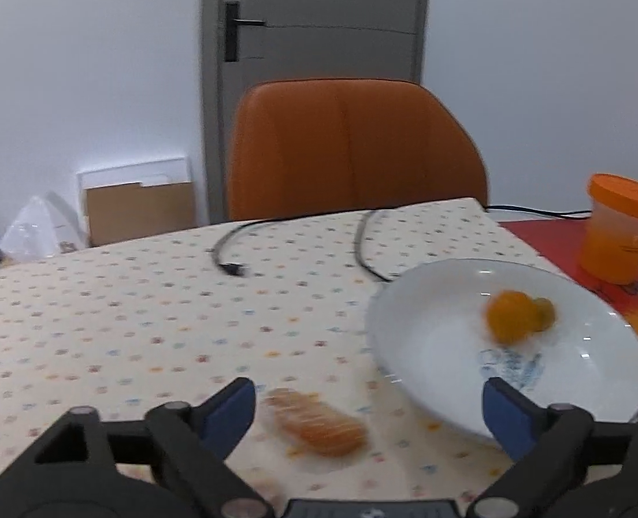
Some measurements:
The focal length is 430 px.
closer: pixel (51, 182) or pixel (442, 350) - pixel (442, 350)
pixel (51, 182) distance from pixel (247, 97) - 1.297 metres
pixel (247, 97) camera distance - 0.606 metres
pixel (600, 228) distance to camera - 0.396 metres
